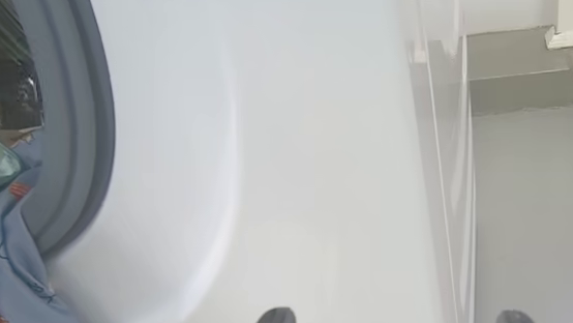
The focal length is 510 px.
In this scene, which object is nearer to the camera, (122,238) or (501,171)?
(122,238)

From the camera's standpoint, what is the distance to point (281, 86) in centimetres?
19.8

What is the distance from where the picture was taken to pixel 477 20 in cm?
99.0

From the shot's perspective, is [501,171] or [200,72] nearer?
[200,72]

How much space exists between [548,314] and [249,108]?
1.562 feet

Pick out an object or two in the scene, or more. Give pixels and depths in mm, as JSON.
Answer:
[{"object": "grey gasket", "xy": [82, 77], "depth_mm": 246}]

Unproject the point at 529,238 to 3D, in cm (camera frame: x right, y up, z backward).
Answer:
(32.5, -10.1, -62.6)

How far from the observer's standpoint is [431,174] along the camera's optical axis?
20.8 cm

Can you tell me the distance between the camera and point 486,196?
72.8 cm

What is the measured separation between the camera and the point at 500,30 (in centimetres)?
99.7

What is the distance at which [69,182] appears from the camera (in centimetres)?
28.4

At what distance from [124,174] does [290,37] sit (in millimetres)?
131

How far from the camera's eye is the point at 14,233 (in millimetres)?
314

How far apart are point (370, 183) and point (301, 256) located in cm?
5.7

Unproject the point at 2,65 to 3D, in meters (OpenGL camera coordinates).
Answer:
(-0.305, 0.101, -0.629)

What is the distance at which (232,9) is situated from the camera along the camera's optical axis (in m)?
0.19

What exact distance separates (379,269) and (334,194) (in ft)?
0.15

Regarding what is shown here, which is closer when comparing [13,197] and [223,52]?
[223,52]
